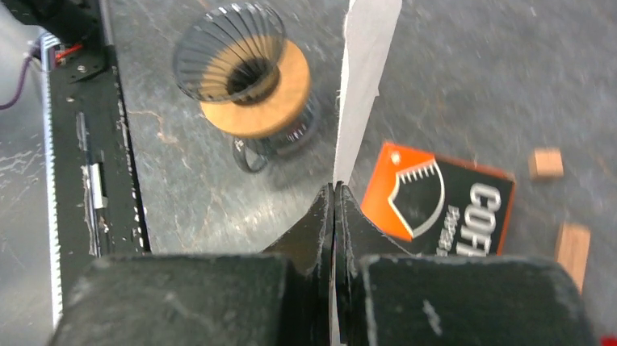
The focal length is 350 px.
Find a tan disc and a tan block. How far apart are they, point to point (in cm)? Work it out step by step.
Tan disc: at (251, 122), depth ≈ 34.7 cm
Tan block: at (575, 233), depth ≈ 34.4 cm
Difference in the image plane ≈ 34.1 cm
Depth difference = 34.7 - 34.4 = 0.3 cm
Distance = √(difference in the image plane² + depth difference²) = √(34.1² + 0.3²) = 34.1 cm
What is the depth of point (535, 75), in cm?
42.5
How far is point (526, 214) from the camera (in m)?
0.372
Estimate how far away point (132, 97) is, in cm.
52.7
